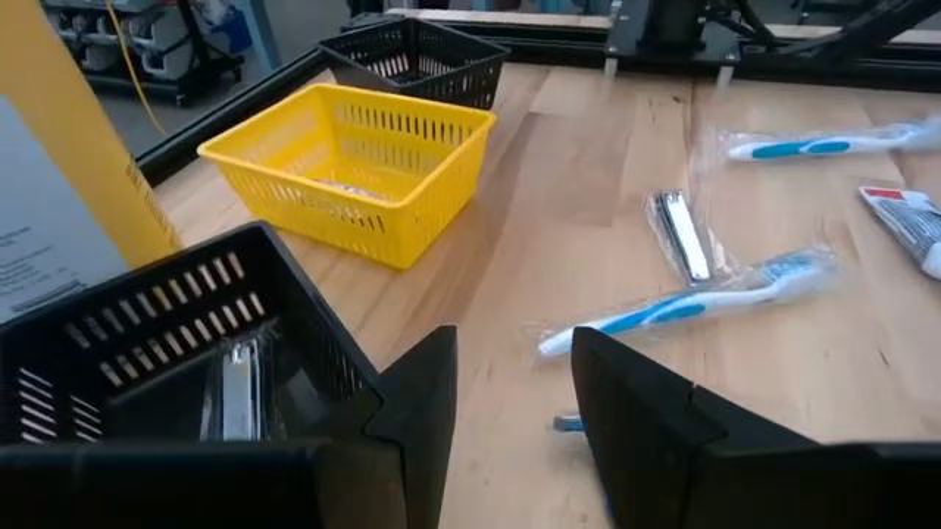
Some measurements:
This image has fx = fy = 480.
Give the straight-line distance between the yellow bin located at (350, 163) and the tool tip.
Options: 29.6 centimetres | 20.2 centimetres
29.6 centimetres
